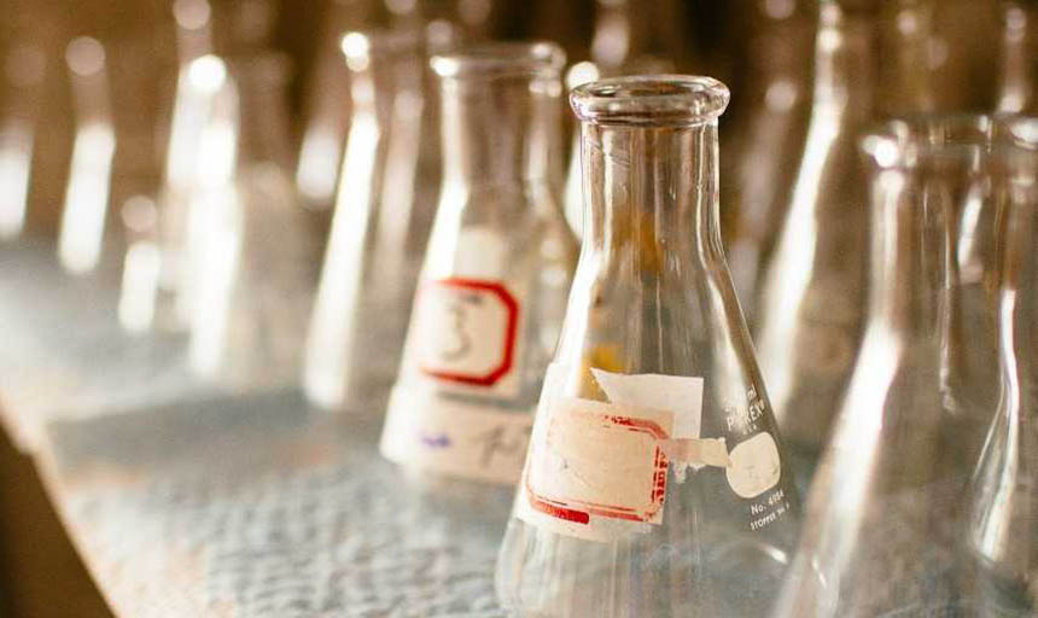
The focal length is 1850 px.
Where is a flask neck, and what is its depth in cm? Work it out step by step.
Location: (908, 261)
Edge pixels: (901, 169), (913, 343)
Size in the image = sqrt((913 - 901)^2 + (343 - 169)^2) = 174 px
Actual size: about 4.0 cm
Distance from the camera = focal length * actual size / size in the image = 1850 * 4.0 / 174 = 42.5 cm
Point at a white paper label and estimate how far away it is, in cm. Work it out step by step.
Location: (613, 454)
Edge pixels: (517, 512), (700, 398)
Size in the image = sqrt((700 - 517)^2 + (512 - 398)^2) = 216 px
Actual size: about 4.9 cm
Distance from the camera = focal length * actual size / size in the image = 1850 * 4.9 / 216 = 42.0 cm
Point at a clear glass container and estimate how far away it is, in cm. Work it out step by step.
Location: (483, 285)
Edge pixels: (458, 524), (515, 46)
Size in the image = sqrt((515 - 458)^2 + (524 - 46)^2) = 481 px
Actual size: about 13.8 cm
Distance from the camera = focal length * actual size / size in the image = 1850 * 13.8 / 481 = 53.1 cm
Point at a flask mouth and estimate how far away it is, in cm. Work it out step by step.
Location: (651, 100)
Edge pixels: (570, 101), (728, 98)
Size in the image = sqrt((728 - 570)^2 + (101 - 98)^2) = 158 px
Actual size: about 3.6 cm
Distance from the camera = focal length * actual size / size in the image = 1850 * 3.6 / 158 = 42.2 cm
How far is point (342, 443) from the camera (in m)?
0.640
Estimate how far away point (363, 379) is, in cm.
63.4
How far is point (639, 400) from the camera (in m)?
0.421
